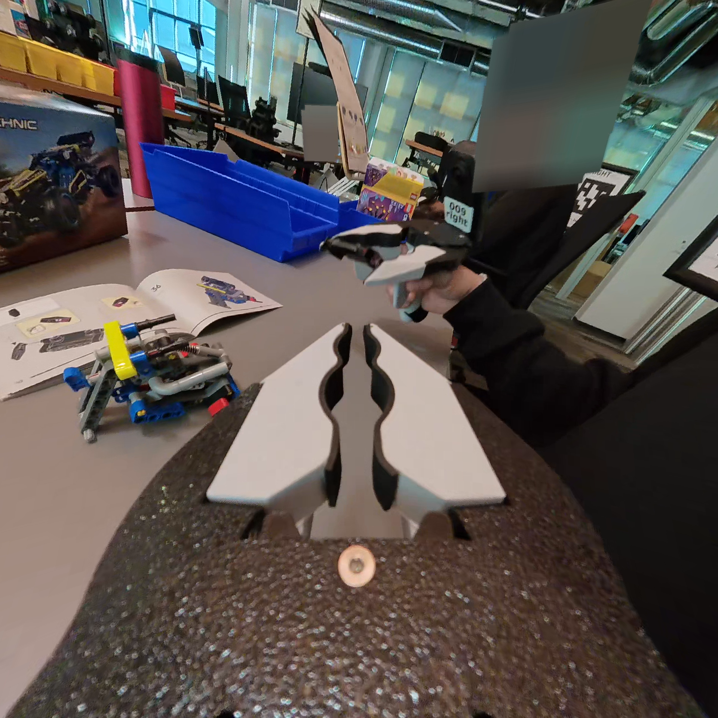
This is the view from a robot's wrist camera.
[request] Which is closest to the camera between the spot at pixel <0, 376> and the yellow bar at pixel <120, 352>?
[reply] The yellow bar at pixel <120, 352>
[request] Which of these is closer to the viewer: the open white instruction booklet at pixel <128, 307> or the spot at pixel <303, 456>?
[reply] The spot at pixel <303, 456>
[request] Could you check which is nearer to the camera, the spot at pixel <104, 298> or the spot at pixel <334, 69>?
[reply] The spot at pixel <104, 298>
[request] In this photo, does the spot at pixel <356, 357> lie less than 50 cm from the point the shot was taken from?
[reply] Yes
